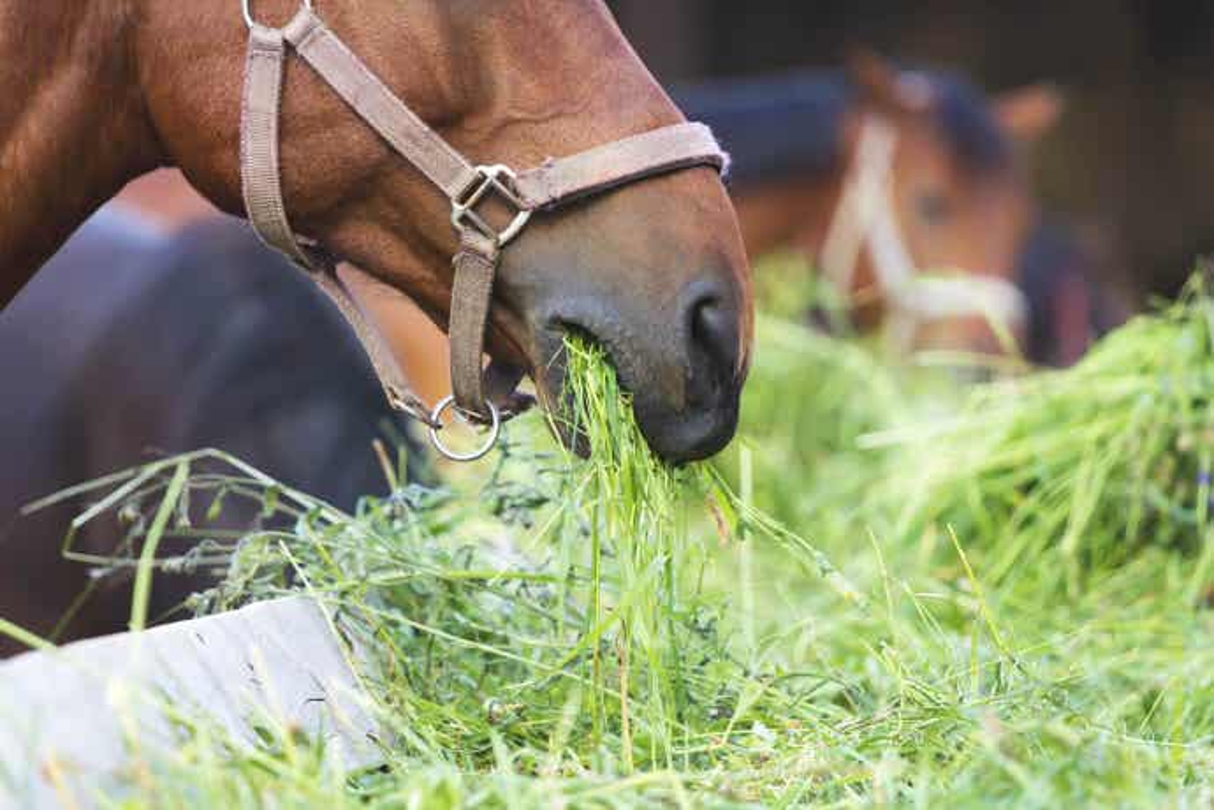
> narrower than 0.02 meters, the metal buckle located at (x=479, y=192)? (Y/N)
N
